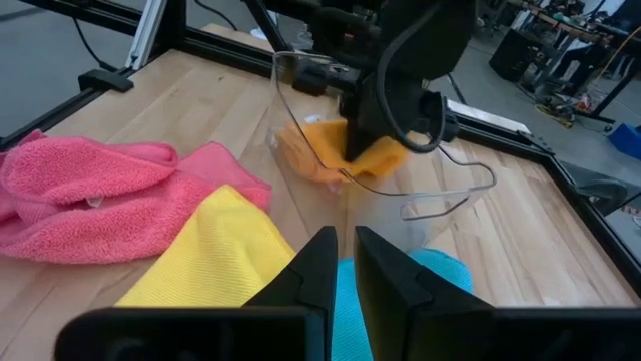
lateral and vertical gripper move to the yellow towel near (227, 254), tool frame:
76 mm to the left / 75 mm down
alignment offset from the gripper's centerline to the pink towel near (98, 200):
195 mm to the left / 52 mm down
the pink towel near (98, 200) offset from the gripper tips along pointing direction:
153 mm
